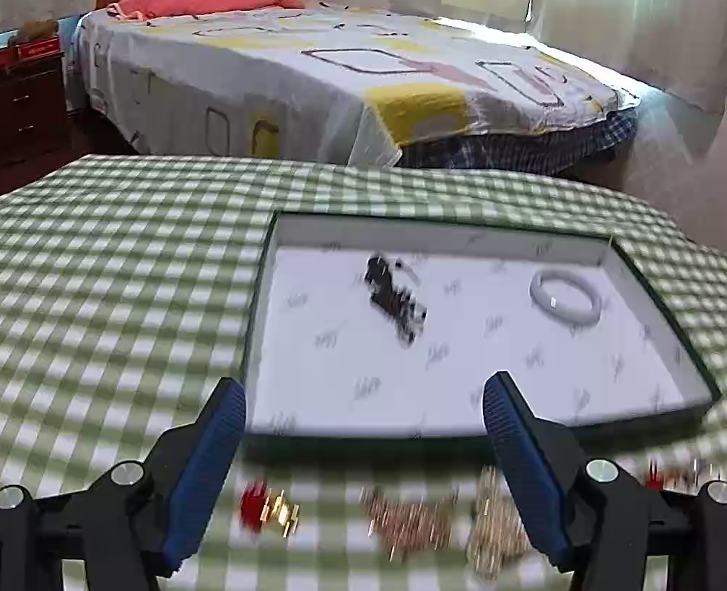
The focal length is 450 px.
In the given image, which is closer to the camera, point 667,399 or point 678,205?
point 667,399

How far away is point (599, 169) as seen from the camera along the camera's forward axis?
5.427ft

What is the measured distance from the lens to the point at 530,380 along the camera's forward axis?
0.953 ft

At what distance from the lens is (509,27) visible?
1587mm

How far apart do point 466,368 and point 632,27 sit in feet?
5.448

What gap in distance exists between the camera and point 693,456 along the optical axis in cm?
24.2

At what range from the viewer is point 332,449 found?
0.217 meters

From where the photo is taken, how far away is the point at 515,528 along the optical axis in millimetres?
190

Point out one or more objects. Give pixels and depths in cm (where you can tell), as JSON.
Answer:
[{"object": "shallow white-lined box", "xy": [660, 399], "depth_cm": 28.2}, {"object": "pale jade bangle", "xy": [567, 295]}, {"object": "bed", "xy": [346, 77], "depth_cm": 62.8}, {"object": "black bead string", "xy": [394, 294]}, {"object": "red-and-gold charm", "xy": [268, 508], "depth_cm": 20.2}]

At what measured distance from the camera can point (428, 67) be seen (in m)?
0.808

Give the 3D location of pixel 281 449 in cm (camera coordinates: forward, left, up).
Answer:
(21.7, 4.2, -8.0)

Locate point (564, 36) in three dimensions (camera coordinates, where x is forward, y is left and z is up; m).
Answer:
(1.442, -0.826, 1.044)

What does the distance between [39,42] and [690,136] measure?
2798 millimetres

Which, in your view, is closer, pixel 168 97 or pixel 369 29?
pixel 168 97

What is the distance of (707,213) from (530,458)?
75.51 inches

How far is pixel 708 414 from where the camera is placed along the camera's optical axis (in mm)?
272

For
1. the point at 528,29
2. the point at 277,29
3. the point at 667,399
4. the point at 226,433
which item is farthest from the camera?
the point at 528,29

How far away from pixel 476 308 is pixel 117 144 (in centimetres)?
192.8
